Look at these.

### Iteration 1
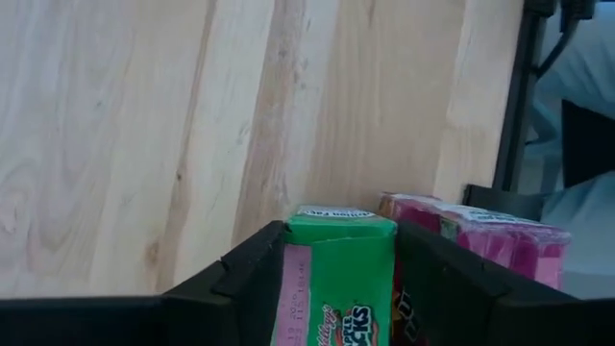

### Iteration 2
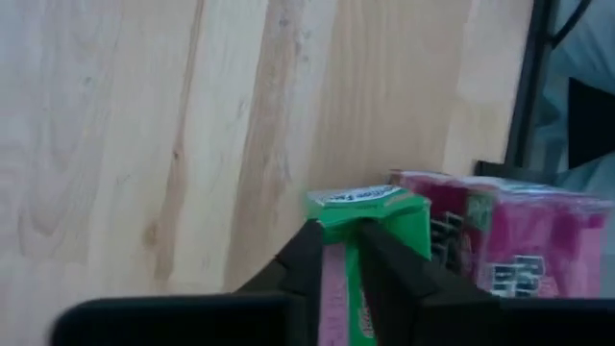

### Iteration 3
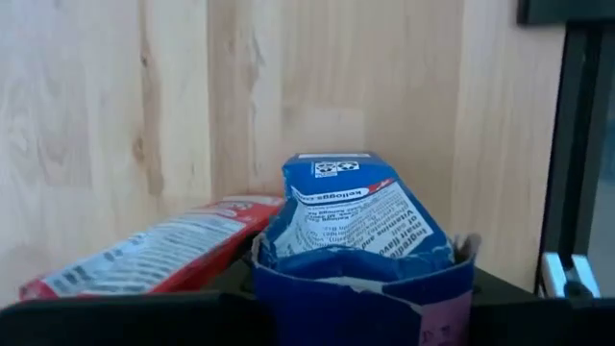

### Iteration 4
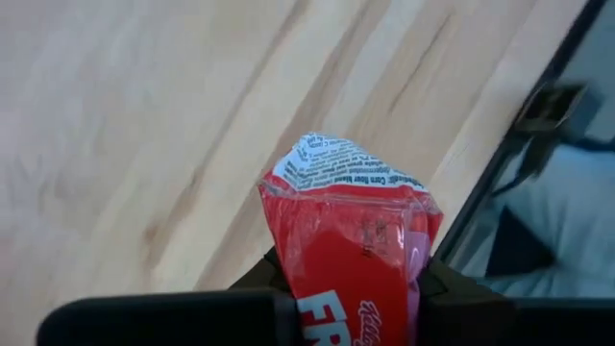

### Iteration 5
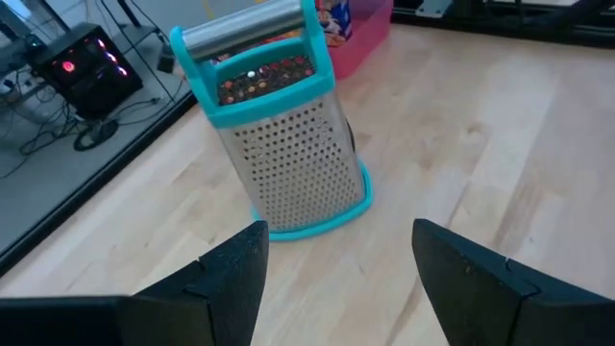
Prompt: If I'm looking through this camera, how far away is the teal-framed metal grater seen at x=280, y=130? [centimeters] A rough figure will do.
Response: 26

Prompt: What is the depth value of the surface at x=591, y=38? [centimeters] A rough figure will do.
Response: 45

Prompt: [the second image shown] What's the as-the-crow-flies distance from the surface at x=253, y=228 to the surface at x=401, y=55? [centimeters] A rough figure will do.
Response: 15

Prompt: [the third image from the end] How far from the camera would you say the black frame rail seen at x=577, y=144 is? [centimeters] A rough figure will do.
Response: 15

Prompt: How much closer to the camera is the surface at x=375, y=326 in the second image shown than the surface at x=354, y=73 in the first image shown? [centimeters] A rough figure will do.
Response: 14

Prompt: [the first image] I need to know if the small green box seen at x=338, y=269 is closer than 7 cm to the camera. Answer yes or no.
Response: No

